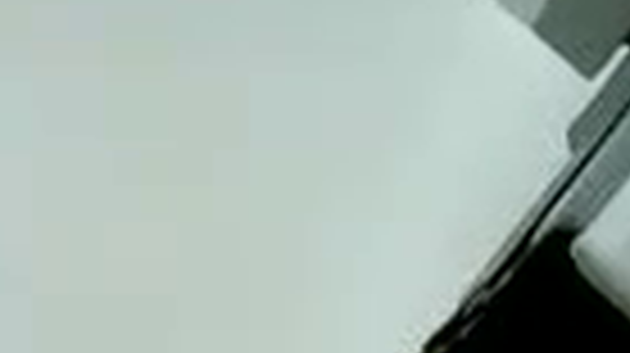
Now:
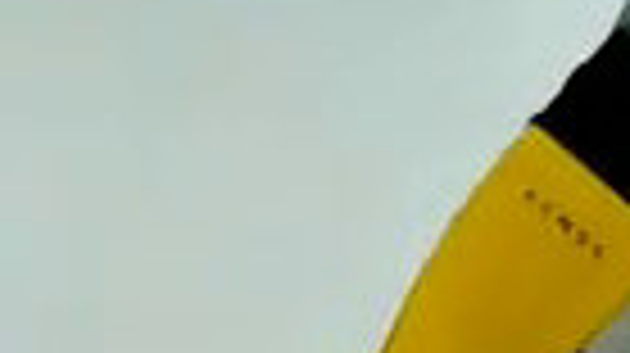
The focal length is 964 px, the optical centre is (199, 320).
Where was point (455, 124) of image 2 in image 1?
[421, 143]
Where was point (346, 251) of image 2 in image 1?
[301, 298]
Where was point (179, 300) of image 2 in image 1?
out of view
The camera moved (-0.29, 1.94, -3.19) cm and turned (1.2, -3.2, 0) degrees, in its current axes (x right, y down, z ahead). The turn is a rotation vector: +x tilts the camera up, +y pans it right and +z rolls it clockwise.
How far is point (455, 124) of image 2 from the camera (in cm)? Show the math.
In image 1: (421, 143)
Lens distortion: too large to triangulate
Estimated depth: about 33.2 cm
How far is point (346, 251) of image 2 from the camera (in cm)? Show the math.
In image 1: (301, 298)
Lens distortion: small
With the camera's turn undone = (301, 298) rotated by (-1.2, 3.2, 0) degrees = (356, 318)
Shift in y = 318 - 251 = 67 px
Pixels from centre = 318 - 320 = -2 px
Depth = (focal length * move down - pixels from centre * move ahead) / shift = (964 * 1.94 - (-2) * (-3.19)) / 67 = (1870.16 - 6.38) / 67 = 1863.78 / 67 = 27.8 cm
